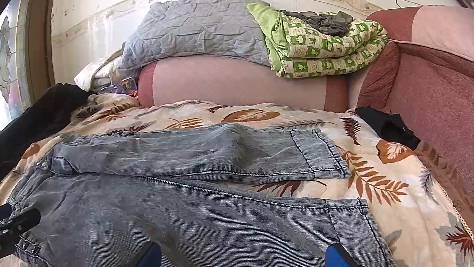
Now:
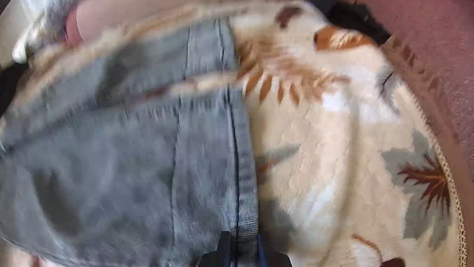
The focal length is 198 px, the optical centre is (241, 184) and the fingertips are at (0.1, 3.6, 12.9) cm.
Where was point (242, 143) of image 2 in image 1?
[381, 240]
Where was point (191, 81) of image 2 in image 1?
[320, 182]
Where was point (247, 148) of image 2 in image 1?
[384, 243]
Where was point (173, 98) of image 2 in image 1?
[320, 200]
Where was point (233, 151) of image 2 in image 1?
[378, 246]
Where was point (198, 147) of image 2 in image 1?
[355, 242]
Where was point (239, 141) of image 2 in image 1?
[379, 238]
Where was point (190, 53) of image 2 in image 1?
[308, 158]
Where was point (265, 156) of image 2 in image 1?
[387, 238]
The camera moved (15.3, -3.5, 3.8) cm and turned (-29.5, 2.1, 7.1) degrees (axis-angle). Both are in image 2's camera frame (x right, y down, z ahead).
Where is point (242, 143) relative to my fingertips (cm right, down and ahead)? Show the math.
Match in image 1: (381, 240)
Lens distortion: too large to triangulate
Depth ≈ 14.8 cm
Right of the camera = (x - centre x) · depth / focal length = (242 - 241) · 14.8 / 198 = 0.1 cm
Down from the camera = (y - centre y) · depth / focal length = (143 - 184) · 14.8 / 198 = -3.1 cm
Offset = (right, down, depth) - fingertips = (0.1, -3.1, 14.8) - (0.1, 3.6, 12.9) = (0.0, -6.7, 1.9) cm
Would the fingertips close on that exact spot? no
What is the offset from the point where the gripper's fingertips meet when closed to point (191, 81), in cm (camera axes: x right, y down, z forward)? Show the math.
Match in image 1: (320, 182)
Lens distortion: too large to triangulate
Depth ≈ 19.8 cm
Right of the camera ≈ -5.7 cm
Down from the camera ≈ -11.8 cm
Offset = (right, down, depth) - fingertips = (-5.7, -11.8, 19.8) - (0.1, 3.6, 12.9) = (-5.8, -15.4, 6.9) cm
Would the fingertips close on that exact spot? no
